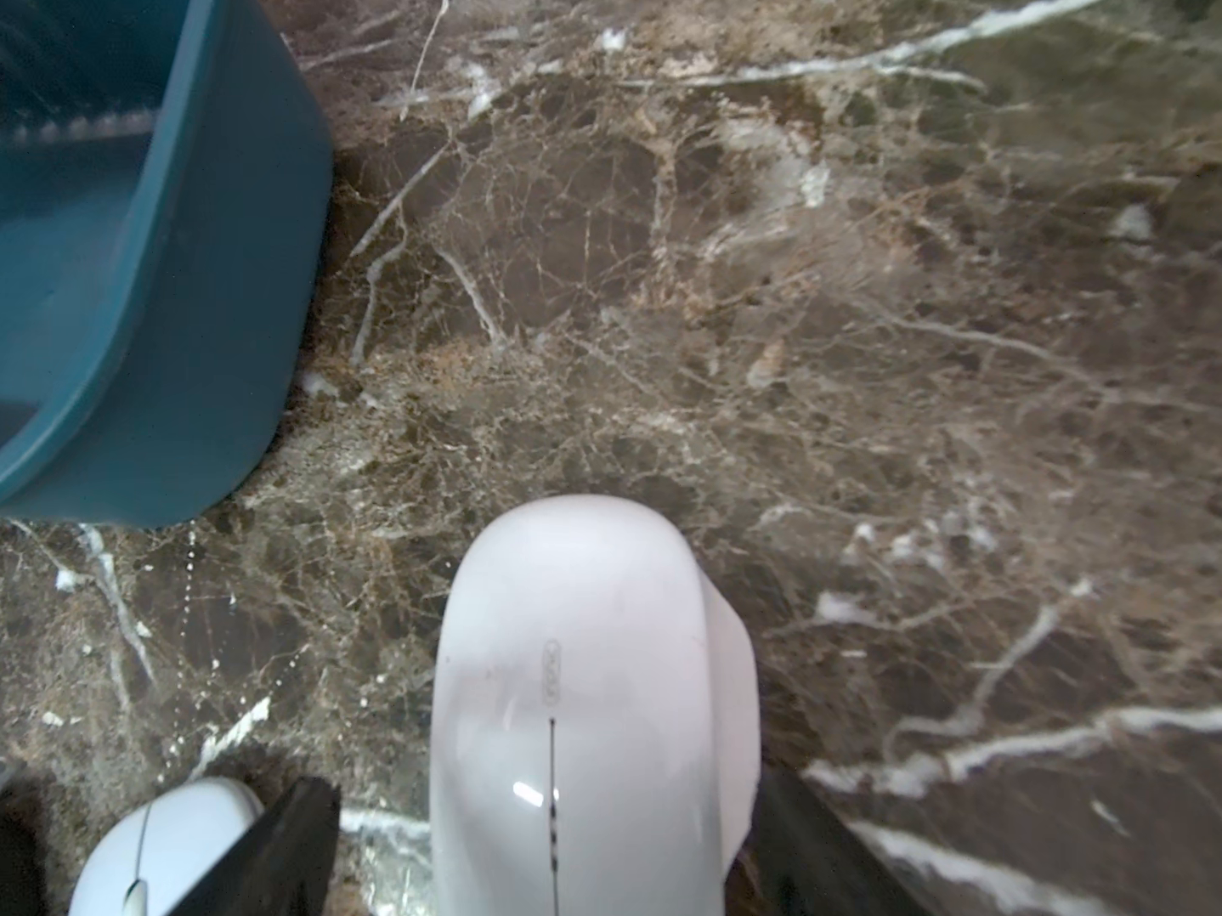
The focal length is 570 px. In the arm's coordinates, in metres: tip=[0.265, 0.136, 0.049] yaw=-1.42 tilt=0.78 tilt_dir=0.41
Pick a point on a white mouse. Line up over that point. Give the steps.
White mouse: pixel (591, 679)
Going straight down, the gripper lands at: (550, 800)
Error right in the picture: about 0.008 m
Error up in the picture: about 0.020 m
Picture right, in the arm's axes = (cos(yaw), sin(yaw)) = (cos(-1.42), sin(-1.42)) = (0.150, -0.989)
Picture up, in the arm's axes = (-sin(yaw), cos(yaw)) = (0.989, 0.150)
Move = error right * picture right + error up * picture up = 0.008 * (0.150, -0.989) + 0.020 * (0.989, 0.150) = (0.021, -0.005) m
New position = tip + move = (0.265, 0.136) + (0.021, -0.005) = (0.286, 0.131) m
Distance to move = sqrt(0.021^2 + (-0.005)^2) = 0.022 m
Lined up already (within 0.02 m)? 0.022 >= 0.02, so no
